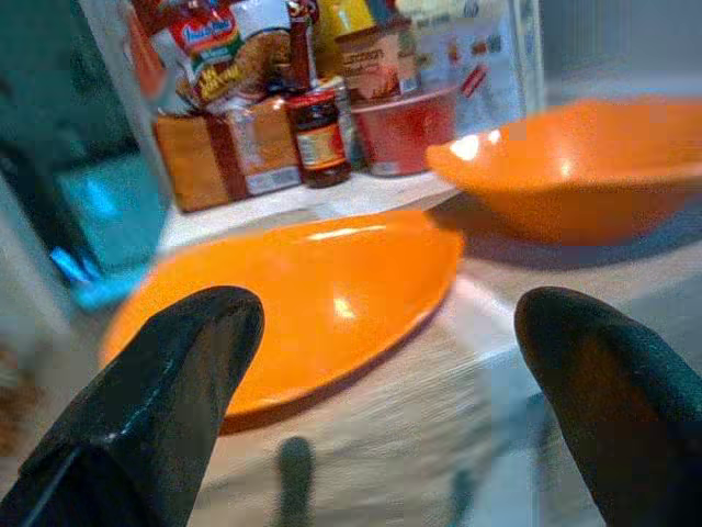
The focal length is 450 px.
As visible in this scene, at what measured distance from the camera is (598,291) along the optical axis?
229mm

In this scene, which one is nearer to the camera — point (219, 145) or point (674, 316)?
point (674, 316)

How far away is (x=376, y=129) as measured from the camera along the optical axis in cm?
48.2

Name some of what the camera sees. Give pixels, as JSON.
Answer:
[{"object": "plate", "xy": [297, 298]}]

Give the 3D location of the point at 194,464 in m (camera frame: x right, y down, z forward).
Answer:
(-0.027, 0.033, 0.074)

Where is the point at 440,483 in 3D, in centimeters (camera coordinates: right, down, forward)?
(4.1, 10.6, 21.6)

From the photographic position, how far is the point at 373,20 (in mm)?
544

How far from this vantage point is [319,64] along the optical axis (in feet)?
1.852

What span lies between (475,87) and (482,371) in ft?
1.375

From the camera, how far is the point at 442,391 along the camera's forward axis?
20.3 cm

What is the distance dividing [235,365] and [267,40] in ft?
1.627

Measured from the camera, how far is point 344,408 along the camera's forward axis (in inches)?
7.87

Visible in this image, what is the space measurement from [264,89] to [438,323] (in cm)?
41.0

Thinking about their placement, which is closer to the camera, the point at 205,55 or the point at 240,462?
the point at 240,462

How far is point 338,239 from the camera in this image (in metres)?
0.350

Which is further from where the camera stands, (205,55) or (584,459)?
(205,55)

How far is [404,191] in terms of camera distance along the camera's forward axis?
0.456 meters
